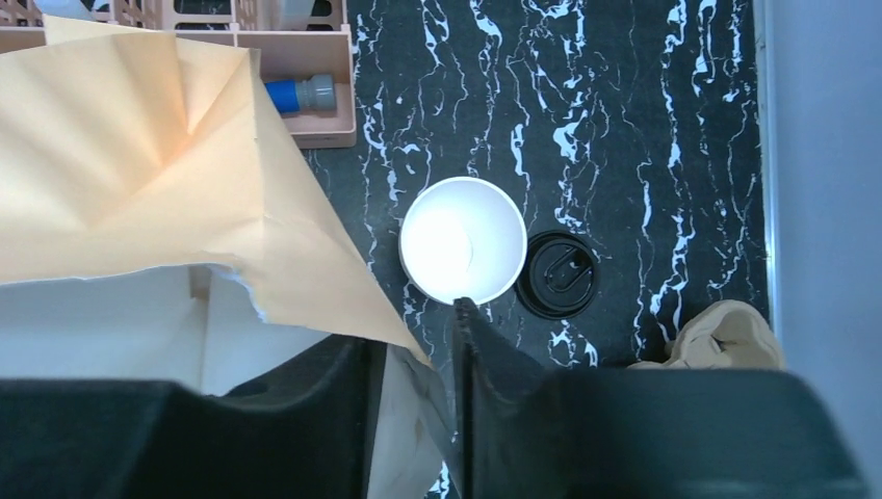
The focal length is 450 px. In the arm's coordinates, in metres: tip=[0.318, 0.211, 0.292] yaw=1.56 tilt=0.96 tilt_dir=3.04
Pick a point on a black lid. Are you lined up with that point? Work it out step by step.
Black lid: at (559, 280)
Spot straight below the gripper: (388, 297)
Gap right in the image ≈ 0.165 m
Gap up in the image ≈ 0.016 m
Image right, in the arm's axes = (cos(yaw), sin(yaw)) = (cos(1.56), sin(1.56)) = (0.011, 1.000)
Image up, in the arm's axes = (-sin(yaw), cos(yaw)) = (-1.000, 0.011)
Move = gap right · image right + gap up · image up = 0.165 · (0.011, 1.000) + 0.016 · (-1.000, 0.011) = (-0.014, 0.165) m
New position = tip + move = (0.318, 0.211) + (-0.014, 0.165) = (0.304, 0.376) m
Length of the move = √((-0.014)² + 0.165²) = 0.166 m
Lined up (within 0.02 m)? 0.166 ≥ 0.02, so no
